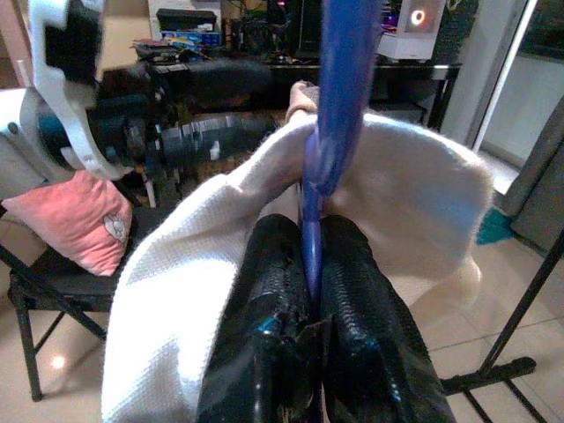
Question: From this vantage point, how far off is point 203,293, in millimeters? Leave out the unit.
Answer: 77

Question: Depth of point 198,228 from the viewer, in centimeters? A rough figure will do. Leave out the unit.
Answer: 8

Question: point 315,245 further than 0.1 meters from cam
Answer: no

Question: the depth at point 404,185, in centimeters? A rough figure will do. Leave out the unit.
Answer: 8

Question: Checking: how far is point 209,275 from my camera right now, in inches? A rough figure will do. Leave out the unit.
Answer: 3

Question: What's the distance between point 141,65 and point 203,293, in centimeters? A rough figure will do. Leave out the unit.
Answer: 18

